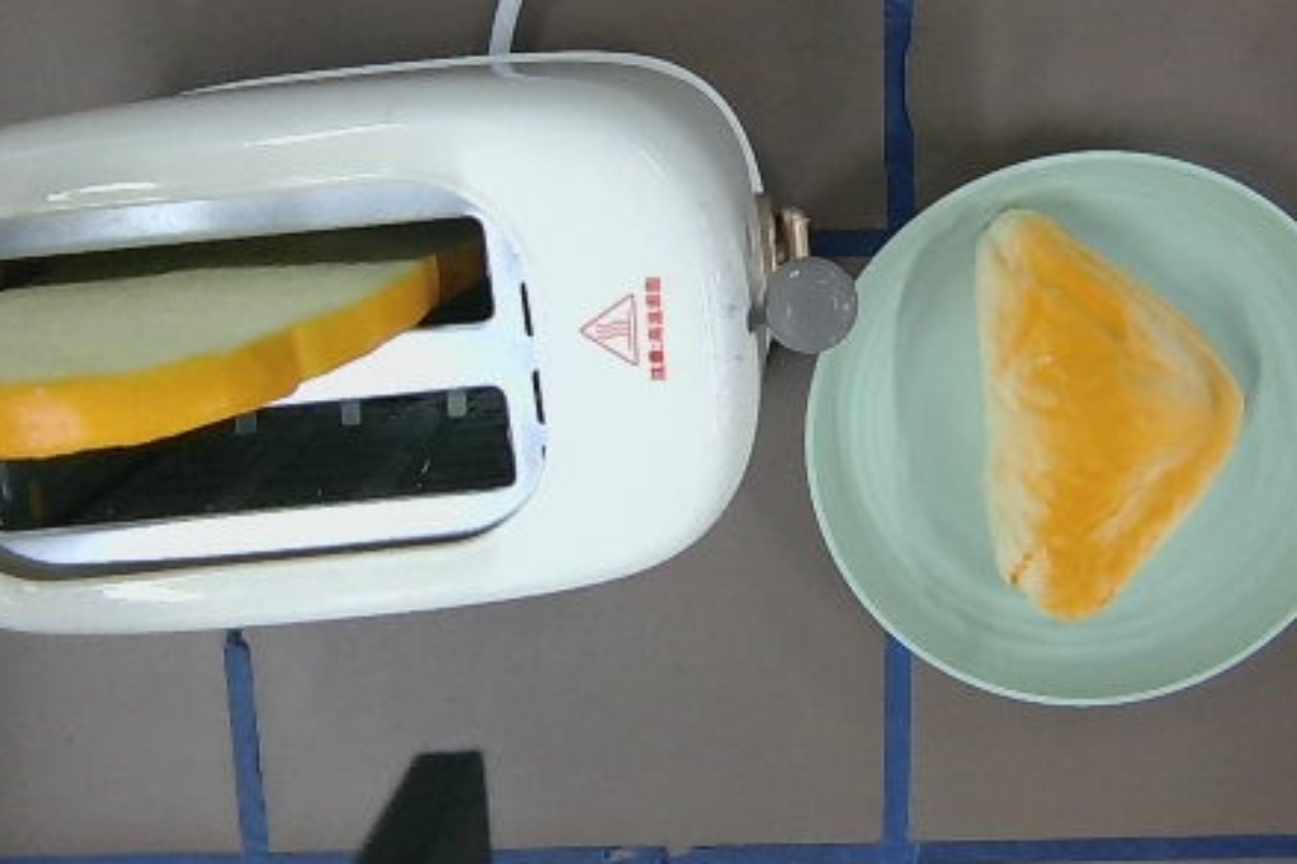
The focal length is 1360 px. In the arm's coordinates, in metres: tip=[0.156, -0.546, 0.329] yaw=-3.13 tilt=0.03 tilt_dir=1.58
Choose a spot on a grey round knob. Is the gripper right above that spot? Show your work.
Grey round knob: pixel (809, 308)
Spot straight below the gripper: (829, 332)
Error right in the picture ≈ -0.009 m
Error up in the picture ≈ 0.028 m
Picture right, in the arm's axes = (cos(yaw), sin(yaw)) = (cos(-3.13), sin(-3.13)) = (-1.000, -0.012)
Picture up, in the arm's axes = (-sin(yaw), cos(yaw)) = (0.012, -1.000)
Move = error right * picture right + error up * picture up = -0.009 * (-1.000, -0.012) + 0.028 * (0.012, -1.000) = (0.009, -0.028) m
Target = tip + move = (0.156, -0.546) + (0.009, -0.028) = (0.165, -0.574) m
Length of the move = sqrt(0.009^2 + (-0.028)^2) = 0.029 m
Lined up (within 0.02 m)? 0.029 >= 0.02, so no
